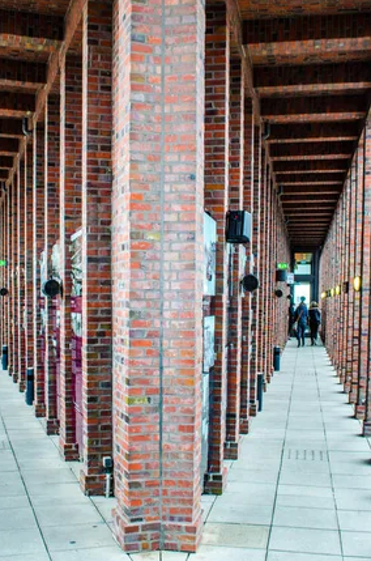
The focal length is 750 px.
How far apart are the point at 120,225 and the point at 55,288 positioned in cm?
337

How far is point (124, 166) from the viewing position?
5928 mm

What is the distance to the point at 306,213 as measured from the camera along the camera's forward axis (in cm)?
2722

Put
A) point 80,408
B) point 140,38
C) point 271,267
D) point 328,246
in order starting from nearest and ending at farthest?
point 140,38 < point 80,408 < point 271,267 < point 328,246

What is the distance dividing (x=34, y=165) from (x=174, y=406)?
7.32 m

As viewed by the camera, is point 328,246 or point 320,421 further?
point 328,246

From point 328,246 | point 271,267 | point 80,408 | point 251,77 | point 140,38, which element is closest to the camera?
point 140,38

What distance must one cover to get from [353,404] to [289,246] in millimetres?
25427

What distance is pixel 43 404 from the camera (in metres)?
12.3

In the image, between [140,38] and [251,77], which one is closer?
[140,38]

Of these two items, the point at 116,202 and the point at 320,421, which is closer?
the point at 116,202

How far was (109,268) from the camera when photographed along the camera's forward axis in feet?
24.5

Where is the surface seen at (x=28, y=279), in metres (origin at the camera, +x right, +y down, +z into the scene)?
(-2.81, -0.02, 13.23)

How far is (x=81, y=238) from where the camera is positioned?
8.38 meters

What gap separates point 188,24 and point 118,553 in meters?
4.16

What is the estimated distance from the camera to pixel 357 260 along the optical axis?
49.0ft

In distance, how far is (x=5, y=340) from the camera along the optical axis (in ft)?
69.3

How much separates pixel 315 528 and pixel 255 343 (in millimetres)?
6018

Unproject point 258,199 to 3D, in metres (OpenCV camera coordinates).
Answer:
(1.24, -1.39, 12.80)

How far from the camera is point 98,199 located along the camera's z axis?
24.3 ft

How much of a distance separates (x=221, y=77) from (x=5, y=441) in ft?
19.2

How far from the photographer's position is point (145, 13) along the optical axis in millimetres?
5766

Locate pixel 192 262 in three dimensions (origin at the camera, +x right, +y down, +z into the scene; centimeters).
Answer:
(6, -14, 590)
